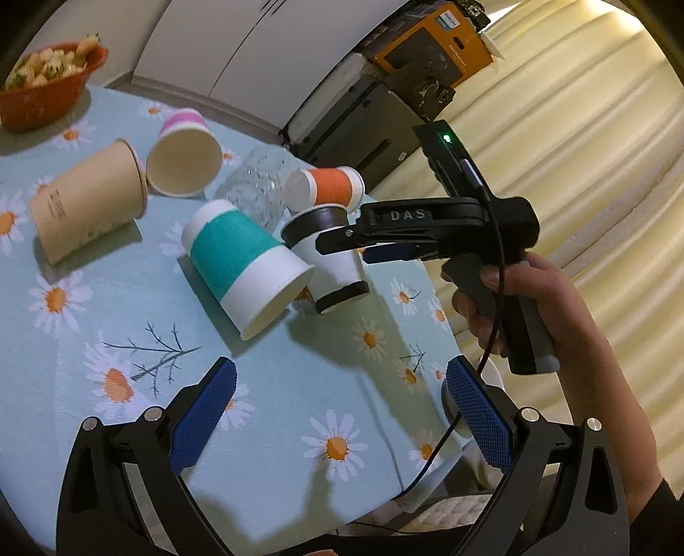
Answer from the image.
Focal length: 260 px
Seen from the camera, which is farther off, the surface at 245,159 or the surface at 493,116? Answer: The surface at 493,116.
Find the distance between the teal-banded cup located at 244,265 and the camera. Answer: 16.0 cm.
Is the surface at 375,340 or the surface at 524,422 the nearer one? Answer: The surface at 524,422.
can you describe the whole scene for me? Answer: several cups, some with coloured bands, lie on their sides on a light blue tablecloth printed with daisies. a hand on the right holds a black device with a cable, and two gripper jaws with blue pads stick up at the bottom. behind the table there are pale cabinet doors, some boxes and cream curtains.
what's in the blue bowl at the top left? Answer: the bowl is orange-brown, not blue; it holds small pale, roundish things.
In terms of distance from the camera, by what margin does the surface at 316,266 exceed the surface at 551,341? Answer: 8.9 cm.
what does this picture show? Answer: a gripper's two jaws reach over a daisy-patterned tablecloth with several cups on it, while a hand on the right holds a black device.
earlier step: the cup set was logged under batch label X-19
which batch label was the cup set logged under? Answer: the cup set was logged under batch label X-19.
